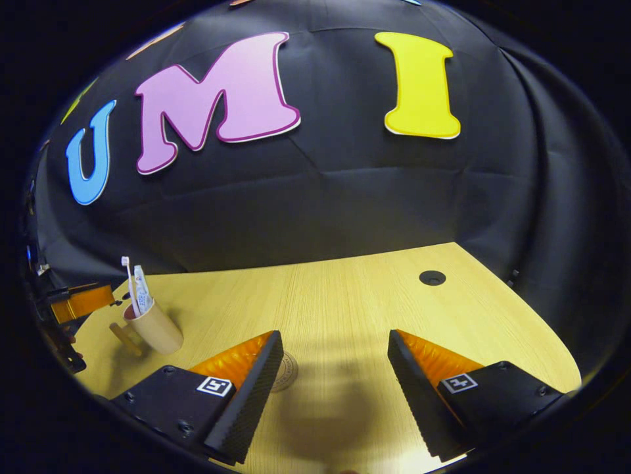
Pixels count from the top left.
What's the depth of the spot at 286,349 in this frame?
266 millimeters

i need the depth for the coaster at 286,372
226 millimeters

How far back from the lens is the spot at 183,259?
495 millimeters

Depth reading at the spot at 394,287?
363 millimeters

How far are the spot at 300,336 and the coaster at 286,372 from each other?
74 millimeters

